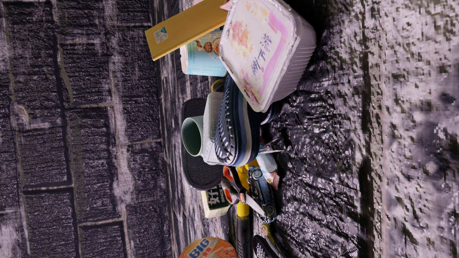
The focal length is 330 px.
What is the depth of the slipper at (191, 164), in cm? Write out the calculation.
Edge pixels: (186, 100), (208, 189)
Physical size across the line of sight ~ 22.8 cm
Apparent size = sqrt((208 - 186)**2 + (189 - 100)**2) = 92 px
Distance from the camera = focal length * physical size / apparent size = 330 * 22.8 / 92 = 81.8 cm
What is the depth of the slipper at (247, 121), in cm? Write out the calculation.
Edge pixels: (228, 74), (239, 166)
Physical size across the line of sight ~ 15.3 cm
Apparent size = sqrt((239 - 228)**2 + (166 - 74)**2) = 93 px
Distance from the camera = focal length * physical size / apparent size = 330 * 15.3 / 93 = 54.3 cm
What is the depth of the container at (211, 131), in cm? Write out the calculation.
Edge pixels: (212, 91), (212, 165)
Physical size across the line of sight ~ 13.9 cm
Apparent size = 165 - 91 = 74 px
Distance from the camera = focal length * physical size / apparent size = 330 * 13.9 / 74 = 62.0 cm
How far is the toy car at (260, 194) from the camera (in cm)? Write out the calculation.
Edge pixels: (250, 166), (273, 221)
Physical size across the line of sight ~ 10.8 cm
Apparent size = sqrt((273 - 250)**2 + (221 - 166)**2) = 60 px
Distance from the camera = focal length * physical size / apparent size = 330 * 10.8 / 60 = 59.4 cm
